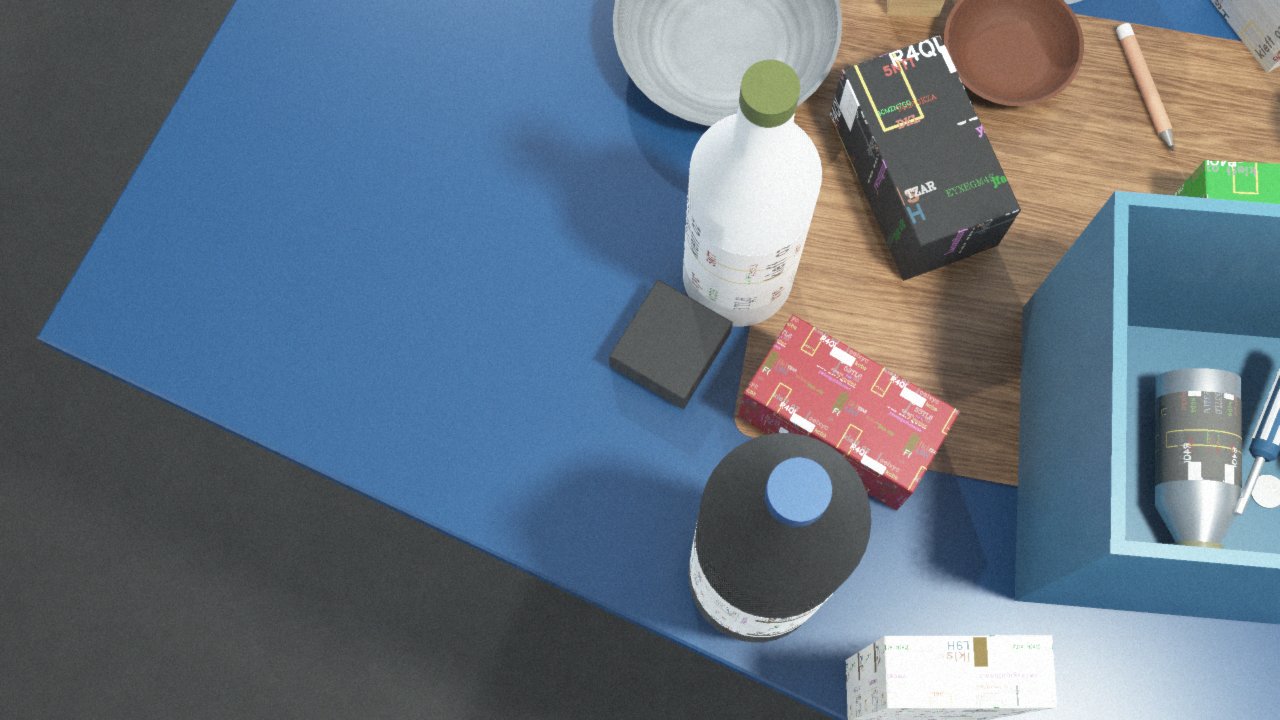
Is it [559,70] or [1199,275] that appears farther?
[559,70]

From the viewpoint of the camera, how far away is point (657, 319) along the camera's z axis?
3.431ft

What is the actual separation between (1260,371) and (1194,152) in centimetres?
16.2

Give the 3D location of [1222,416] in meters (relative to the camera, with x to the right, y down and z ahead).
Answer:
(0.370, 0.036, 0.997)

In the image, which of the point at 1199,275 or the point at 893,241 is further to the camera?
the point at 893,241

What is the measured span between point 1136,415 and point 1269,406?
0.285ft

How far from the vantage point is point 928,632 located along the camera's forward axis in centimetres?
101.9

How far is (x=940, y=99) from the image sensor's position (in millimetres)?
1034

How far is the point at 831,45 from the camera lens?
1089 mm

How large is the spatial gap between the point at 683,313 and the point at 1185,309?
0.33 m

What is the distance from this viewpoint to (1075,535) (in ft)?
2.90

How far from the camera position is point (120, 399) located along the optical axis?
1.80m

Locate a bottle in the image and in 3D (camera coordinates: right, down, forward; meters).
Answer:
[751, 200], at (0.062, -0.088, 0.871)

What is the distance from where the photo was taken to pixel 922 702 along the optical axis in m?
0.84

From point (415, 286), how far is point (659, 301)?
0.17 metres

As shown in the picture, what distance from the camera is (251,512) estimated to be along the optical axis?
1.76 meters

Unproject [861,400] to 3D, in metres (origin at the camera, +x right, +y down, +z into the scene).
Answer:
(0.139, 0.025, 0.988)

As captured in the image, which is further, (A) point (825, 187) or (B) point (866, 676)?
(A) point (825, 187)
